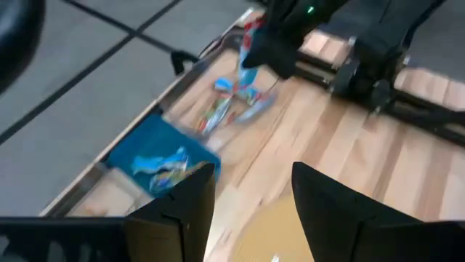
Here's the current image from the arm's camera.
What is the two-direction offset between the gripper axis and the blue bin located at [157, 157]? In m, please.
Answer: Left by 0.172 m / down by 0.160 m.
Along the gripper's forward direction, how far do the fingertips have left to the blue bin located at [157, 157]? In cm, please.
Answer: 34.8 cm.
